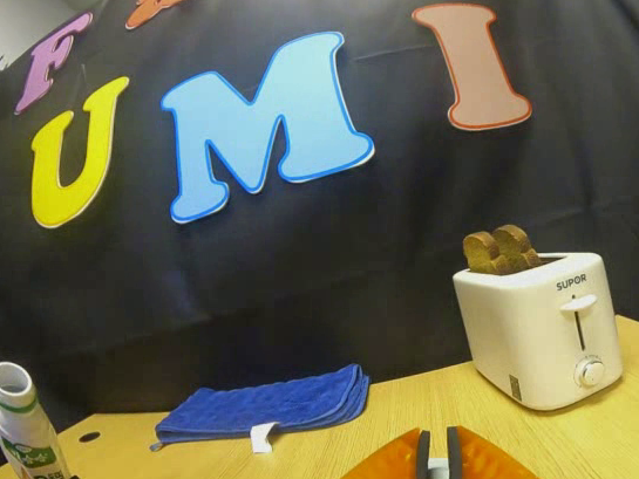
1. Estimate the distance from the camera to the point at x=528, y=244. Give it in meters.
approximately 0.354 meters
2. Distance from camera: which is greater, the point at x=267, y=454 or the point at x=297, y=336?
the point at x=297, y=336
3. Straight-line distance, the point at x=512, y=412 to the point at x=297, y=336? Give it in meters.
approximately 0.356 meters
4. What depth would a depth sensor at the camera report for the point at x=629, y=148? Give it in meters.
approximately 0.440 meters
